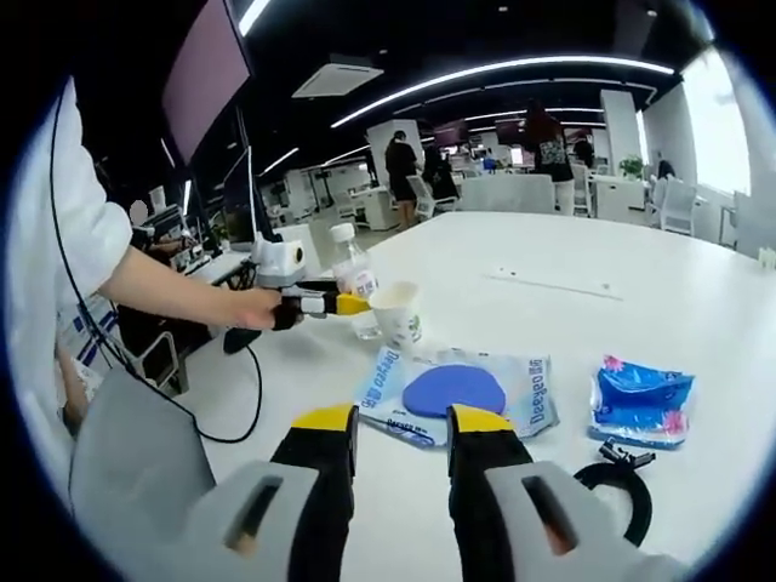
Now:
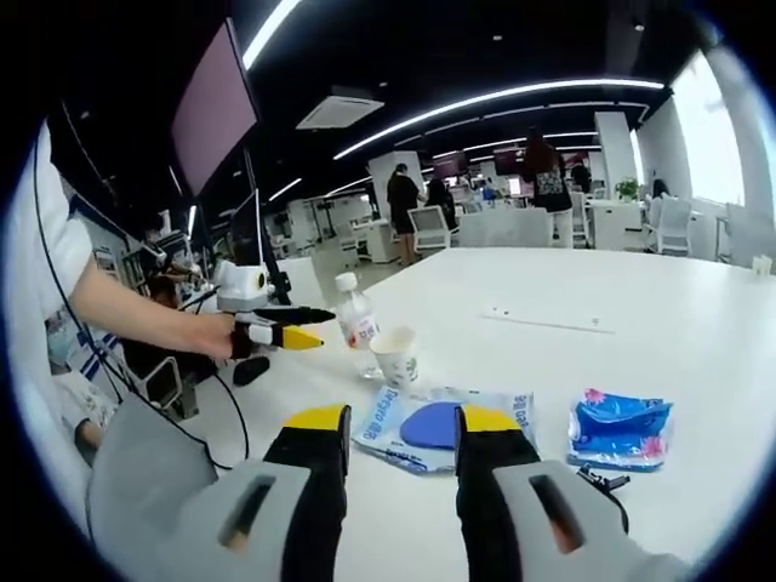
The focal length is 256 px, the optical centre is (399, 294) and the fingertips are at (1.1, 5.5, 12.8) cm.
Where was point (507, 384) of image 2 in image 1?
[519, 347]
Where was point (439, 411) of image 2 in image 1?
[445, 376]
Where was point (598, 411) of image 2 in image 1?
[619, 379]
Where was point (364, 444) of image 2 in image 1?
[362, 413]
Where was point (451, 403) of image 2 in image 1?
[459, 366]
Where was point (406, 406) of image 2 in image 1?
[409, 370]
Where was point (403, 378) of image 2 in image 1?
[405, 339]
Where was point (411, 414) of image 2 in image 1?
[415, 378]
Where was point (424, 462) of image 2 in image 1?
[431, 434]
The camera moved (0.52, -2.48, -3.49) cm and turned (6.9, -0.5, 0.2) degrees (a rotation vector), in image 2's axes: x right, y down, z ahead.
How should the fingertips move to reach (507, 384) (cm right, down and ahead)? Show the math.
In image 1: (519, 347)
Lens distortion: too large to triangulate
Estimated depth ≈ 33.0 cm
Right of the camera ≈ 15.5 cm
Down from the camera ≈ 13.0 cm
From the fingertips = (right, down, depth) − fingertips = (15.5, 13.0, 33.0) − (1.1, 5.5, 12.8) = (14.4, 7.5, 20.2) cm
Between the fingers? no
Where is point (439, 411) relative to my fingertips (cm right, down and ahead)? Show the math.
In image 1: (445, 376)
Lens distortion: too large to triangulate
Estimated depth ≈ 30.4 cm
Right of the camera ≈ 5.1 cm
Down from the camera ≈ 15.1 cm
From the fingertips = (right, down, depth) − fingertips = (5.1, 15.1, 30.4) − (1.1, 5.5, 12.8) = (4.0, 9.6, 17.6) cm
Between the fingers? no
